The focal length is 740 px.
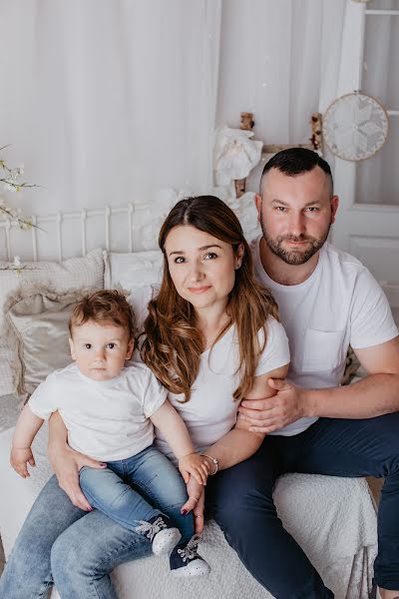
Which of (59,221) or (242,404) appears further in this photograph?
(59,221)

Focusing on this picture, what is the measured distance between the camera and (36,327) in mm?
2377

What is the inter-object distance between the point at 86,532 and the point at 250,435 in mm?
438

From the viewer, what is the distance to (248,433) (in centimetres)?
172

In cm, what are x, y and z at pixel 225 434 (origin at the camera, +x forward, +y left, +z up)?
(173, -6, -31)

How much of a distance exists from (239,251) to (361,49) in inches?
68.9

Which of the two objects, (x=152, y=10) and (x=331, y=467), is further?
(x=152, y=10)

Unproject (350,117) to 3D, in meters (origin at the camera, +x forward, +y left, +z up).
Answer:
(3.08, -0.63, 0.75)

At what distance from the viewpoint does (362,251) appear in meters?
3.30

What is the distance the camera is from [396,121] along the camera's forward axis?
10.5ft

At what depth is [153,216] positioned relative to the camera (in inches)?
112

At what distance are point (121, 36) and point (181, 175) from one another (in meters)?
0.56

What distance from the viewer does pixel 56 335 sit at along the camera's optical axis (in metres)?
2.38

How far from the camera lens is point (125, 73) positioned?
2771 mm

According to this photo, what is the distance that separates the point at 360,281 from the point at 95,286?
1081 millimetres

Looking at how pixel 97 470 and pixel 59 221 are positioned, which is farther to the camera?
pixel 59 221

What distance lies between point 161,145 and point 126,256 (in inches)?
18.3

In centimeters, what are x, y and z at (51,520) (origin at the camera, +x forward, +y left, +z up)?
(157, 31, -47)

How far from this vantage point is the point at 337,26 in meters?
3.05

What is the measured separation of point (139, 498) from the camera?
1.53 m

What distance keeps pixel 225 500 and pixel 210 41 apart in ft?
6.18
